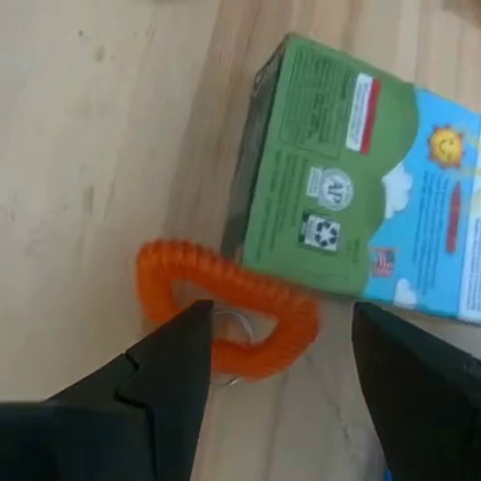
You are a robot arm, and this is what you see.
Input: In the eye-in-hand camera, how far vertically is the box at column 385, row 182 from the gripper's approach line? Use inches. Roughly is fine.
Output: up by 1 inch
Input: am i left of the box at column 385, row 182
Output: yep
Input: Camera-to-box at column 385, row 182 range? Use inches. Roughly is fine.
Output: approx. 5 inches
